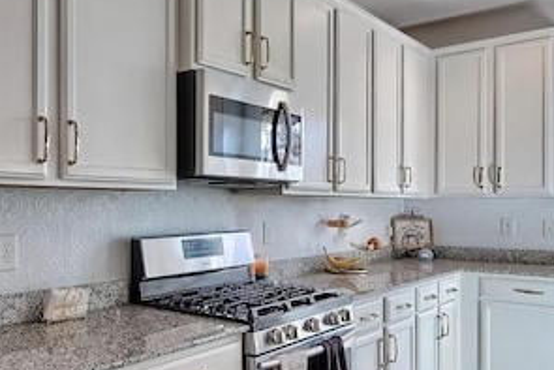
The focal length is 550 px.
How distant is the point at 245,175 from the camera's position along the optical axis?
2.29m

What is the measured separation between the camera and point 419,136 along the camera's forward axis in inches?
164

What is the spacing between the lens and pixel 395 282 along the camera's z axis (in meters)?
3.17

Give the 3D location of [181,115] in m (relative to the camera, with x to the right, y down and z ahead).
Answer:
(-0.37, -0.27, 2.08)

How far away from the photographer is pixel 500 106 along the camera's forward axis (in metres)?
4.11

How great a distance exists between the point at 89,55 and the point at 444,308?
2797 millimetres

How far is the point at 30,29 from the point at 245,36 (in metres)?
0.96

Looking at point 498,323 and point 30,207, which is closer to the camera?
point 30,207

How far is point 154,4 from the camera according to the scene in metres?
1.96

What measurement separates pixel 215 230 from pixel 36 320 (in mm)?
1064

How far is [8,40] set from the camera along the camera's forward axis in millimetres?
1475

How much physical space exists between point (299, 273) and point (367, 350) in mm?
735

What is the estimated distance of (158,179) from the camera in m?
1.98

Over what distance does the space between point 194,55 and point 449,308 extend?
254 cm

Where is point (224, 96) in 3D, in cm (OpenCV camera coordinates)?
(-22, -35, 217)

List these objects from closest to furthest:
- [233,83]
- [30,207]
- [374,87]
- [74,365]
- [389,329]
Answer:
[74,365], [30,207], [233,83], [389,329], [374,87]

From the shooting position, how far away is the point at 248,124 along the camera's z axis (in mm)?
2329

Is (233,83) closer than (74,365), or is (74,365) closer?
(74,365)

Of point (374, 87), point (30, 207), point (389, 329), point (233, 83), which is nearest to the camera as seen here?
point (30, 207)

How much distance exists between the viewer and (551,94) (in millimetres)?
3968

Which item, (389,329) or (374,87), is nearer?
(389,329)

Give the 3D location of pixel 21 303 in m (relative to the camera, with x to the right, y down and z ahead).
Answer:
(-0.90, 0.42, 1.81)

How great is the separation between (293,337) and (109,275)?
76 cm
